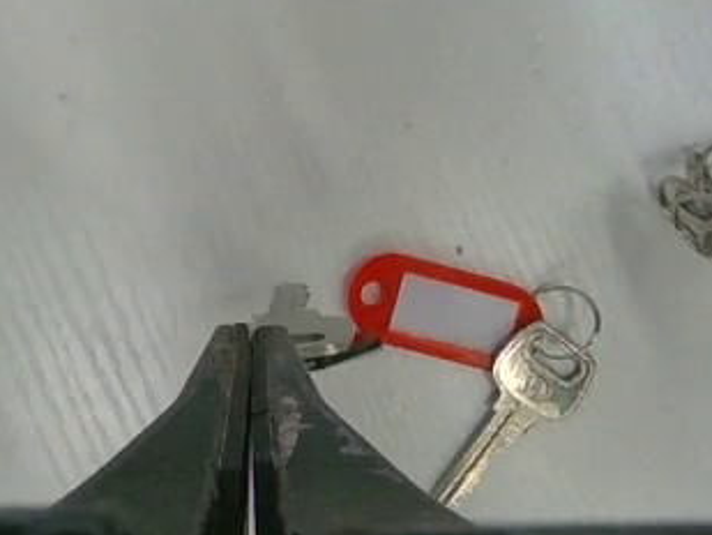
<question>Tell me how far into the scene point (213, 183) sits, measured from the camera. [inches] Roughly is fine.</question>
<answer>8 inches</answer>
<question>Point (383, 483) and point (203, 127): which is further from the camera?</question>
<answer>point (203, 127)</answer>
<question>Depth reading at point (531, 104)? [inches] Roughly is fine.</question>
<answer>9 inches</answer>
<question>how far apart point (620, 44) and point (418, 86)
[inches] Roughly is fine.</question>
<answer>2 inches</answer>
